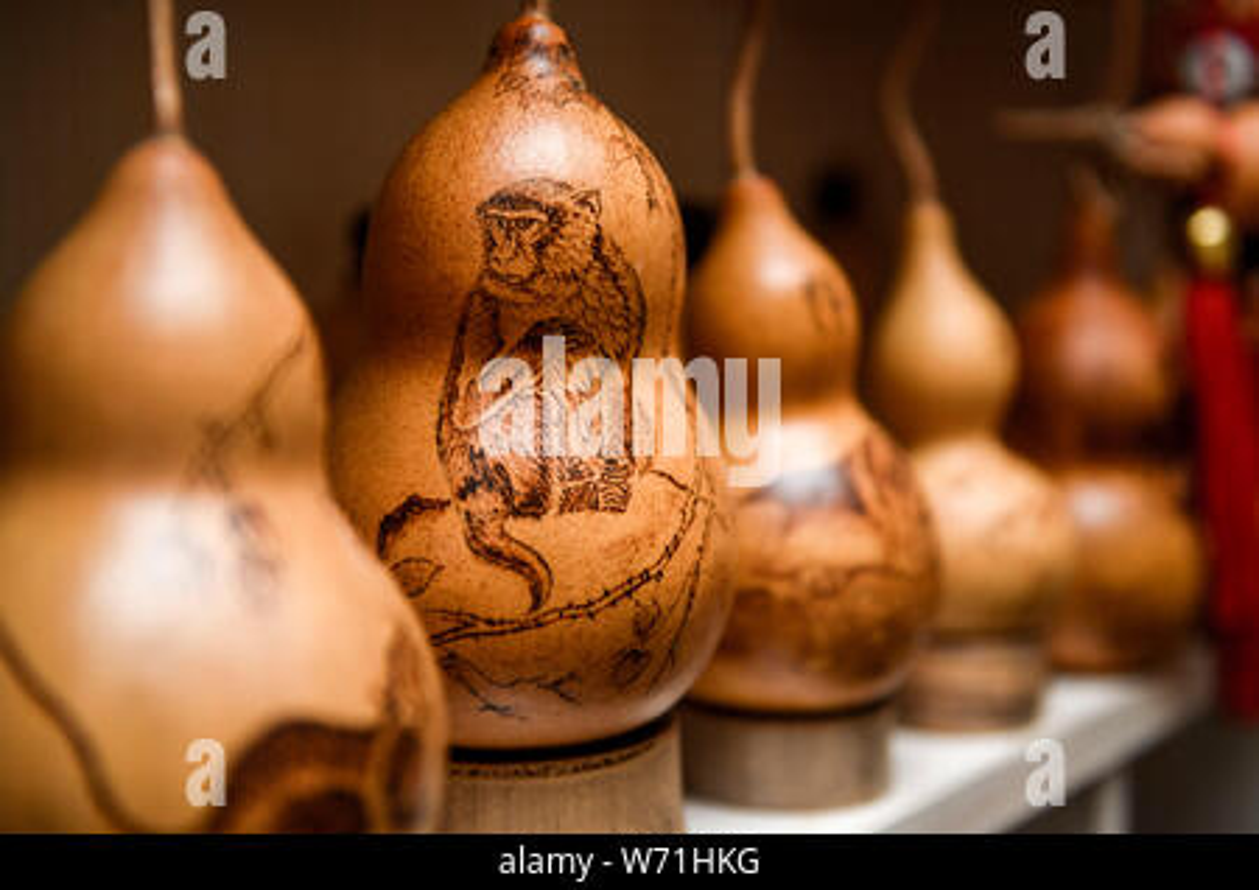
the wooden base stand located at column 572, row 787 tip-to-tip length: 5.6 cm.
the wooden base stand located at column 572, row 787-the blurred gourd in background located at column 1103, row 451 closer to camera: The wooden base stand.
true length of the blurred gourd in background located at column 1103, row 451: 17.5 cm.
